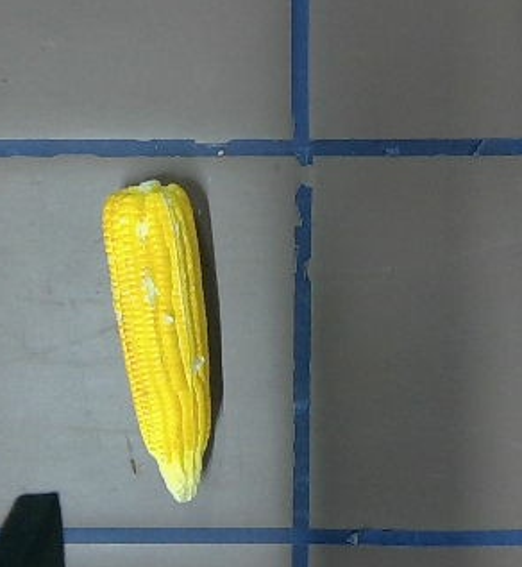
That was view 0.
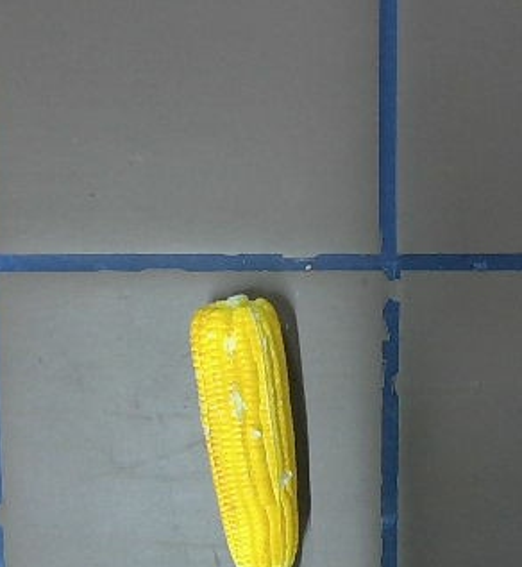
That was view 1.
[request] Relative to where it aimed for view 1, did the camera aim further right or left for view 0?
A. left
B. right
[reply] B
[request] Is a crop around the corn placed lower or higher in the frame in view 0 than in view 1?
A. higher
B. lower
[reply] A
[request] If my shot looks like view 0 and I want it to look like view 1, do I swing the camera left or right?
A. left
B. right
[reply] A
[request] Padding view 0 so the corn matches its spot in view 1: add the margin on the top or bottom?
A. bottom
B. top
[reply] B
